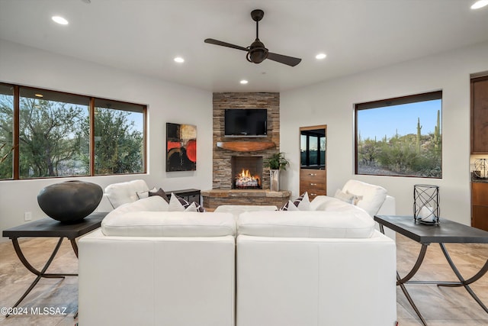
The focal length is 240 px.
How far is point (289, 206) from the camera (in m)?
2.064
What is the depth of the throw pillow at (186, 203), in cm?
213.7
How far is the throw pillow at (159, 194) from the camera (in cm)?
312.3
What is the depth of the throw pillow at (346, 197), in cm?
280.1
